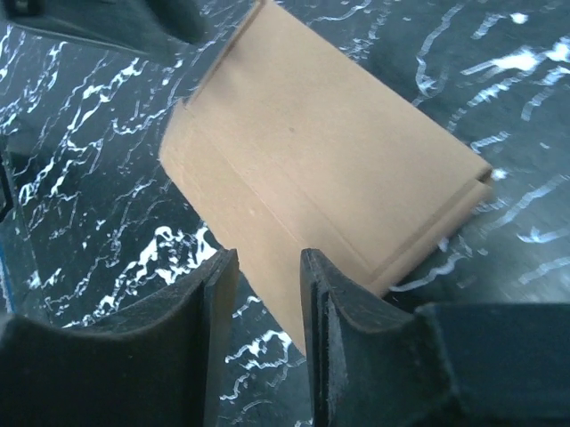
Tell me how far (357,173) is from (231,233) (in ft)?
0.291

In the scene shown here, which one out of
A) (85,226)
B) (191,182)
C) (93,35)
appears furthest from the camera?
(85,226)

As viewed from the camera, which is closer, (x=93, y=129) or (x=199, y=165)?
(x=199, y=165)

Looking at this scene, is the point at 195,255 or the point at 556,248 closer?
the point at 556,248

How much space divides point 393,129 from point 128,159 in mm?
282

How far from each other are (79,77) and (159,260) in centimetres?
26.4

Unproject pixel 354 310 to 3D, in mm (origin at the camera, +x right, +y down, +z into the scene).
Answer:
(15, 21, 77)

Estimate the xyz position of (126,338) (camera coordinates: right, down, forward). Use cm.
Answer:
(-2.5, 1.9, 5.5)

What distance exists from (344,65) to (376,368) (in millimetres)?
177

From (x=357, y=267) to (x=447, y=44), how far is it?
0.152 metres

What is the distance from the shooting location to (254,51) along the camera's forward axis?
22.3 centimetres

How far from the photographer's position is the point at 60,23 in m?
0.176

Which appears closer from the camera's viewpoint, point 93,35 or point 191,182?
point 93,35

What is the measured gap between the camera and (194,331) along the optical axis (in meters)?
0.093

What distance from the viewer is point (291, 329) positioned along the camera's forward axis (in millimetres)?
202

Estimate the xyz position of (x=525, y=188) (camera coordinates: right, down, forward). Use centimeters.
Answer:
(13.0, -1.6, 18.9)

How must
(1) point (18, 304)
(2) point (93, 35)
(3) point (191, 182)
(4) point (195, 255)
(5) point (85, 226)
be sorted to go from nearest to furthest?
(2) point (93, 35) < (3) point (191, 182) < (4) point (195, 255) < (5) point (85, 226) < (1) point (18, 304)

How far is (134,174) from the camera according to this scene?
13.77 inches

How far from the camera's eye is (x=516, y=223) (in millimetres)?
189

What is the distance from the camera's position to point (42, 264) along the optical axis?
42.0 cm

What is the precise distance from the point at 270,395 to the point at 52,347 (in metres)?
0.243

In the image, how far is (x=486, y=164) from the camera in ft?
0.499

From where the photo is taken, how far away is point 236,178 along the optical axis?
0.222 meters
